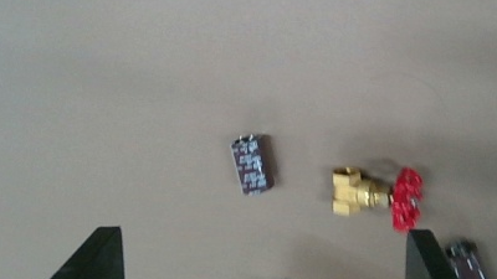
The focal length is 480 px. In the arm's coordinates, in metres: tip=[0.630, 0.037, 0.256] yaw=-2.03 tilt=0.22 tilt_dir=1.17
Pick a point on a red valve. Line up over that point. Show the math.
Red valve: pixel (408, 191)
Spot straight below the gripper: (348, 115)
Error right in the image ≈ 0.050 m
Error up in the image ≈ -0.051 m
Image right, in the arm's axes = (cos(yaw), sin(yaw)) = (cos(-2.03), sin(-2.03)) = (-0.443, -0.896)
Image up, in the arm's axes = (-sin(yaw), cos(yaw)) = (0.896, -0.443)
Move = error right × image right + error up × image up = 0.050 × (-0.443, -0.896) + (-0.051) × (0.896, -0.443) = (-0.068, -0.022) m
Target = tip + move = (0.630, 0.037) + (-0.068, -0.022) = (0.562, 0.015) m
Length of the move = √((-0.068)² + (-0.022)²) = 0.071 m
Lined up to begin with (within 0.02 m)? 0.071 ≥ 0.02, so no
